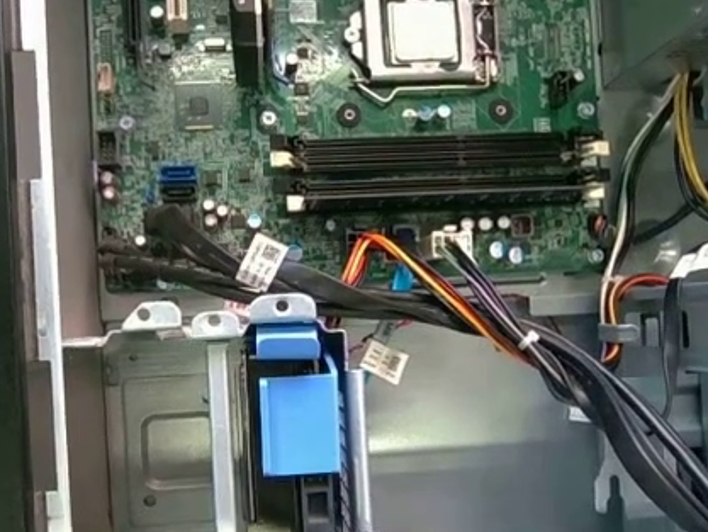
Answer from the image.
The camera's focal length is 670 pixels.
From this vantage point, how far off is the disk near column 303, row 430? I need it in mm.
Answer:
~176 millimetres.
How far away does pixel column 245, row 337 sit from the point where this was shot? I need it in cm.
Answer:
~18 centimetres.
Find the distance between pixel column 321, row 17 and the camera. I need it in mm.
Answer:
~335 millimetres.
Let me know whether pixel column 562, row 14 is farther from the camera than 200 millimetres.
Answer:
Yes.
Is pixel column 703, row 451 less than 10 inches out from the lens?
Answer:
No.
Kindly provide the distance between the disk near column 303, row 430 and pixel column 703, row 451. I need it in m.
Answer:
~0.26 metres.
